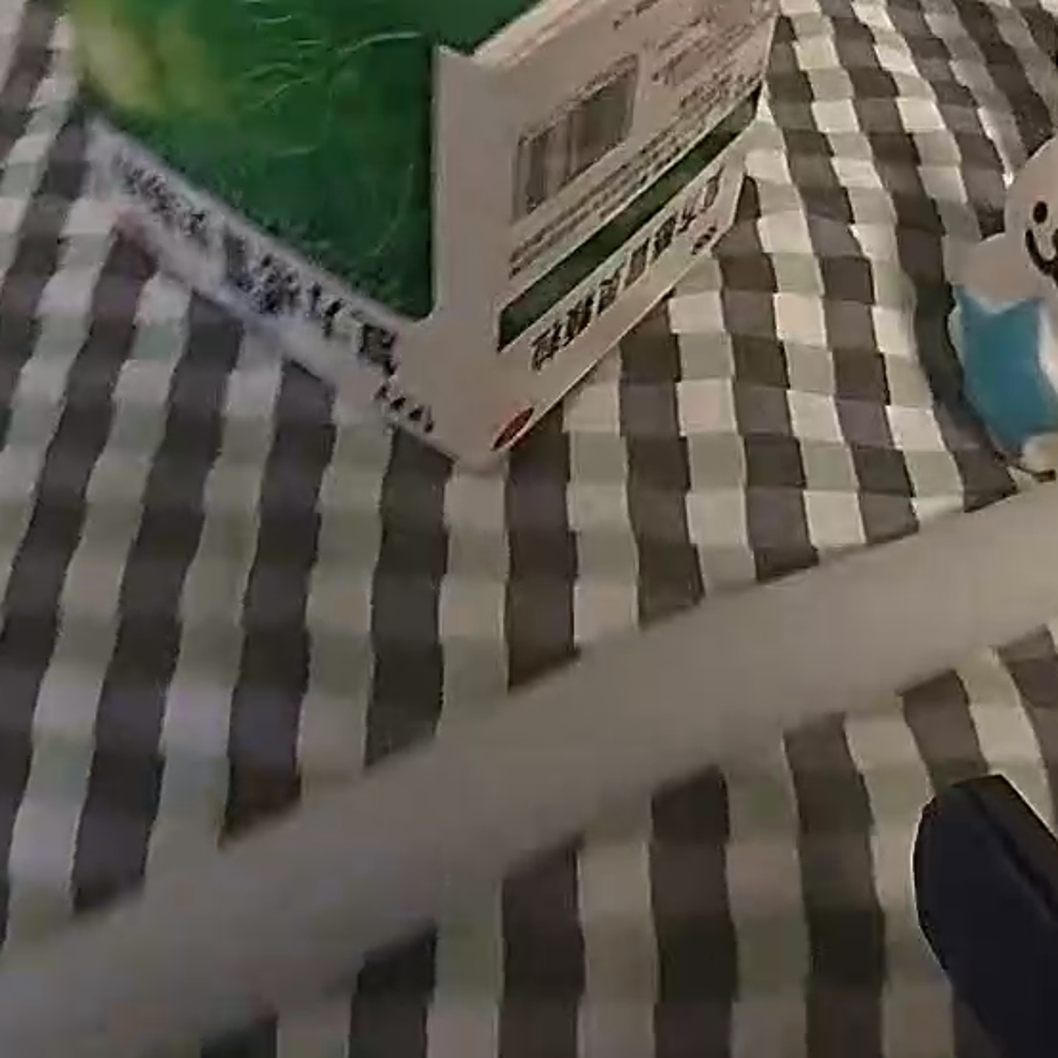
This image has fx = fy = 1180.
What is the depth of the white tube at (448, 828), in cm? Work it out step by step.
Physical size: about 2.3 cm
Opposite edges: (408, 748), (489, 909)
Size in pixels = sqrt((489 - 408)^2 + (909 - 748)^2) = 180 px
Distance from the camera = focal length * physical size / size in pixels = 1180 * 2.3 / 180 = 15.1 cm
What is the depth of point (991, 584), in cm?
16.1
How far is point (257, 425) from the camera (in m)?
0.188
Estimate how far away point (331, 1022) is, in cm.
13.2
